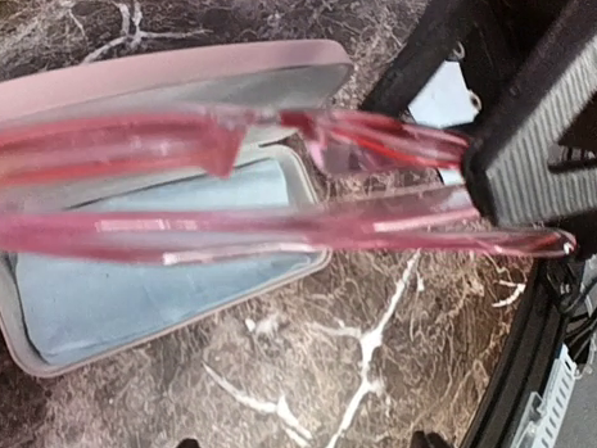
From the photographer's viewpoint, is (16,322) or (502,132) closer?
(502,132)

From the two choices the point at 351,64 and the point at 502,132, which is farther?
the point at 351,64

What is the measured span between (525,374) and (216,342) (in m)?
0.269

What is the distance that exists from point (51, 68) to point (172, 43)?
0.071 metres

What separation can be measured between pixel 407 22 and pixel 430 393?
0.303 m

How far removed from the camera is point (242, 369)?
0.671 ft

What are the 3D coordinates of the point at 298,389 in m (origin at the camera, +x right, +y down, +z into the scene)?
(0.000, 0.085, 0.217)

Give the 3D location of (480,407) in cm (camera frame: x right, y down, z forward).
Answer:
(13.3, 13.4, 28.5)

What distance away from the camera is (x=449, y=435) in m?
0.263

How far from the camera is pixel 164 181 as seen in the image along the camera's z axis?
0.633ft

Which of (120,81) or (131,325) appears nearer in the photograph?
(120,81)

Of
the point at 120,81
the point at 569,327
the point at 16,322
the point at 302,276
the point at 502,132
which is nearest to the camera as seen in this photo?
the point at 502,132

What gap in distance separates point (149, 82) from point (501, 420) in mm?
327

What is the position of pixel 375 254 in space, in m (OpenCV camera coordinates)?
(0.047, 0.019, 0.266)

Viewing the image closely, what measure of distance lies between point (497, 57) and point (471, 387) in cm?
23.9

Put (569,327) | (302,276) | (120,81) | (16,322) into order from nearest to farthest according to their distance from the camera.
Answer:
(120,81) → (16,322) → (302,276) → (569,327)

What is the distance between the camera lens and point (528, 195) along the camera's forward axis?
0.074 metres

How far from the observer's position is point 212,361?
0.198m

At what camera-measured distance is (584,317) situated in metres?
0.399

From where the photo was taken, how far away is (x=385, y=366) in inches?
9.82

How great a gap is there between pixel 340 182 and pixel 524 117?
0.196m

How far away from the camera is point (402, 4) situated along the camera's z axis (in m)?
0.360

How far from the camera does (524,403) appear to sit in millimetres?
313
